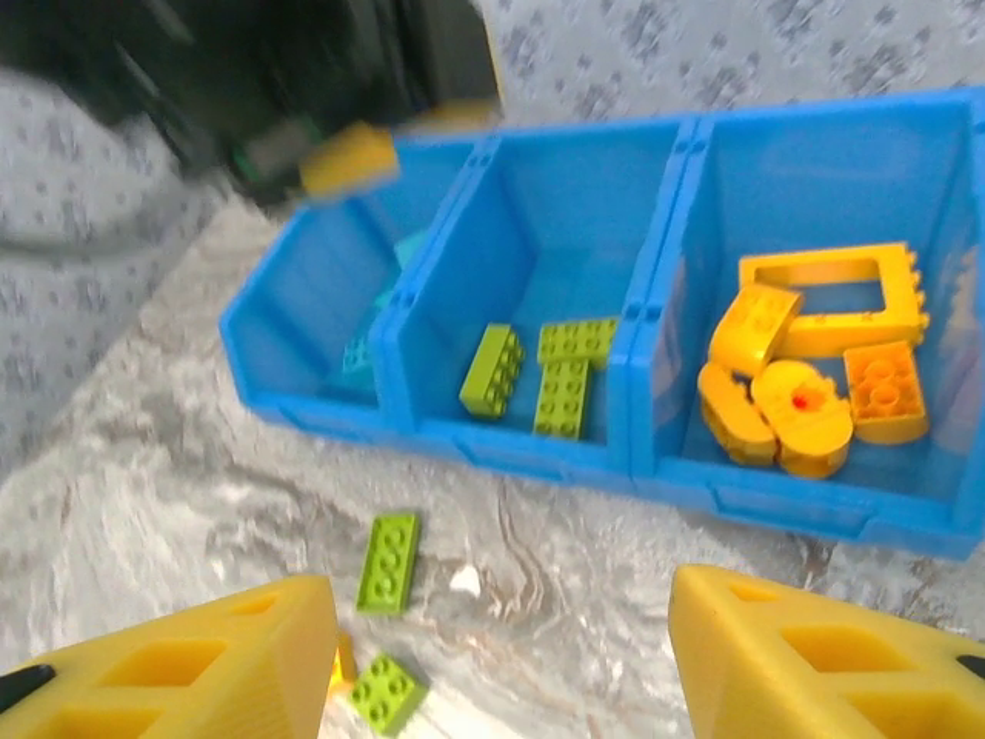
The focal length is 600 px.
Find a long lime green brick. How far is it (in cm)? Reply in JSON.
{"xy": [391, 550], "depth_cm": 39.5}
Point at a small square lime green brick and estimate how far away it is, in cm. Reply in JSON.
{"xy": [487, 388], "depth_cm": 41.5}
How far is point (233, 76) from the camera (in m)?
0.165
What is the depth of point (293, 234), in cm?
47.6
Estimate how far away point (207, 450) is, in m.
0.525
